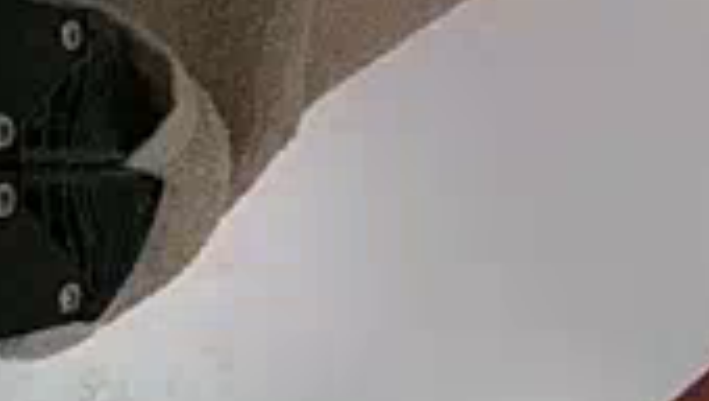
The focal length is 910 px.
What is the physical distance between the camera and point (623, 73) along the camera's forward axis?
37.0cm

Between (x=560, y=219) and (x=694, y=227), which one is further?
(x=694, y=227)

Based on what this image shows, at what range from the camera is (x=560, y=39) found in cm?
34.6

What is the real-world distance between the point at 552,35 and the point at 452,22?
46mm

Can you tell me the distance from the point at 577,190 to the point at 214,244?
0.164m

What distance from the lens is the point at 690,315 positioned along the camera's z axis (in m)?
0.501

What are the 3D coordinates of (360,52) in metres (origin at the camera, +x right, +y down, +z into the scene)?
(0.003, -0.050, 0.303)

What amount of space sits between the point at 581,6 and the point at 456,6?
6.0 centimetres

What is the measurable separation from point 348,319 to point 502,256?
0.247 feet

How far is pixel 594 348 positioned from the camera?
0.480 m

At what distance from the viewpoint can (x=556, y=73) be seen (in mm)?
356

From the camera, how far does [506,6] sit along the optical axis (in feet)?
1.075

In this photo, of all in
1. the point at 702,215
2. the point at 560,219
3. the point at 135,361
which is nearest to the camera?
the point at 135,361

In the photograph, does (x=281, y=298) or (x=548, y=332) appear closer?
(x=281, y=298)

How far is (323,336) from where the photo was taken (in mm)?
391

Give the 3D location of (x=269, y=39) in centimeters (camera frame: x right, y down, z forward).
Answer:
(-2.4, -4.7, 27.0)

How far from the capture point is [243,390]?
0.391 metres

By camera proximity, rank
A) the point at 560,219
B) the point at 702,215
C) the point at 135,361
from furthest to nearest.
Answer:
the point at 702,215, the point at 560,219, the point at 135,361

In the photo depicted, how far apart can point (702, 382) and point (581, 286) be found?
2058 mm

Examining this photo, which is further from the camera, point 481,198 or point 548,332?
point 548,332

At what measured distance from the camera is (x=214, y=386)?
1.255ft

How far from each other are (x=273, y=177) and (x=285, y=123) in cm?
5.0

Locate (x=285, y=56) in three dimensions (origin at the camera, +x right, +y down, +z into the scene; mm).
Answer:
(-20, -43, 273)
